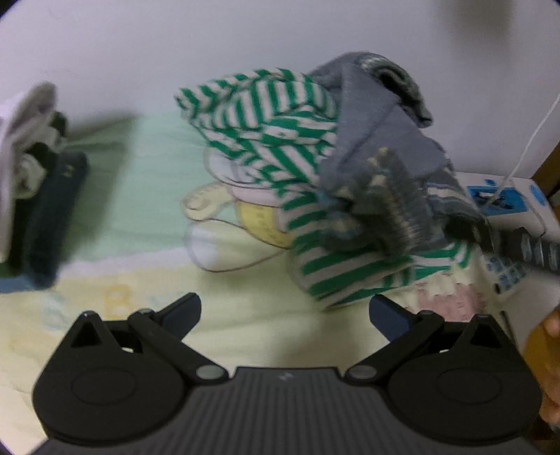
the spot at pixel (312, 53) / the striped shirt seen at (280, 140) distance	17.8 cm
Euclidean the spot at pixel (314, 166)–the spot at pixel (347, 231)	7.2 cm
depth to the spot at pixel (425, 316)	9.0 cm
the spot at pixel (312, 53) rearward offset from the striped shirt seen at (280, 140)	6.3 cm
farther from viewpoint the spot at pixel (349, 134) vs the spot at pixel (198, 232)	the spot at pixel (198, 232)
